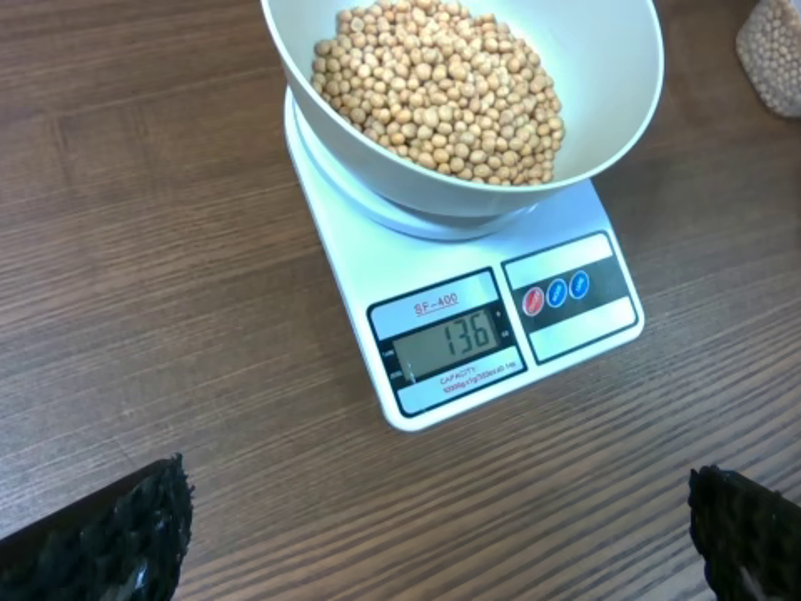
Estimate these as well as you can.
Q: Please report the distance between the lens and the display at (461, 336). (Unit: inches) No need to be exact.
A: 10 in
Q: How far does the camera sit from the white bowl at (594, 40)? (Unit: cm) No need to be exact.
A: 26 cm
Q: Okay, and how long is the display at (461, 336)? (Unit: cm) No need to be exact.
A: 5 cm
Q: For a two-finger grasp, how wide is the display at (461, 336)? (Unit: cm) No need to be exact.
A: 2 cm
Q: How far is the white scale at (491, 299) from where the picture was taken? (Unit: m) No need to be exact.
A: 0.27 m
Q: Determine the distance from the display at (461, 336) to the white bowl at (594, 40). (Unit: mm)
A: 158 mm
